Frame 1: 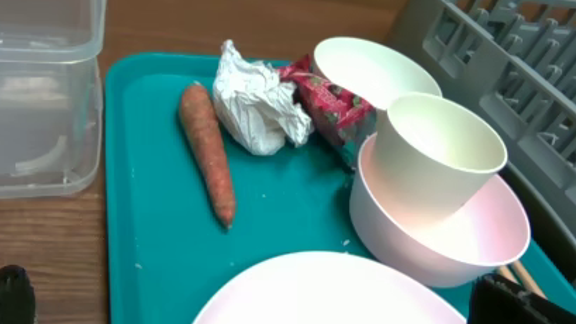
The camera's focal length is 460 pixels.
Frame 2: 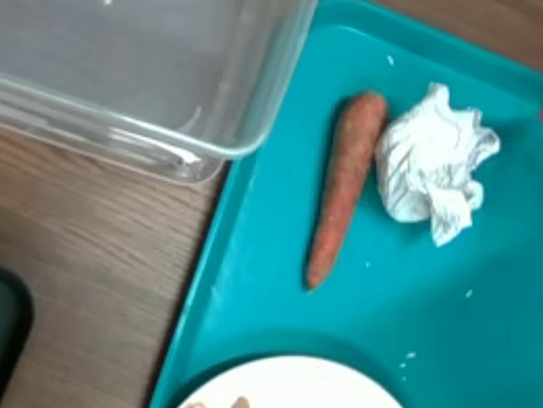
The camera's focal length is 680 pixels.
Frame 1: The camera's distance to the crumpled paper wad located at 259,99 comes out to 12.8 inches.
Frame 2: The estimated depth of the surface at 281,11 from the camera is 16.1 inches.
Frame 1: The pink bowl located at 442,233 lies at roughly 13.0 inches from the camera.
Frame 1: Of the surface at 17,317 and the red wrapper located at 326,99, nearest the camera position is the surface at 17,317.
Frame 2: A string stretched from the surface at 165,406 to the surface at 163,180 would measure 5.4 inches.
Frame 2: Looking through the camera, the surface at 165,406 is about 15.7 inches away.
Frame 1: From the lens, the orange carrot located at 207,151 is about 12.5 inches away.
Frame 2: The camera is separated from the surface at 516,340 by 18.8 inches.
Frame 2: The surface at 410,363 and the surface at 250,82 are 8.1 inches apart.
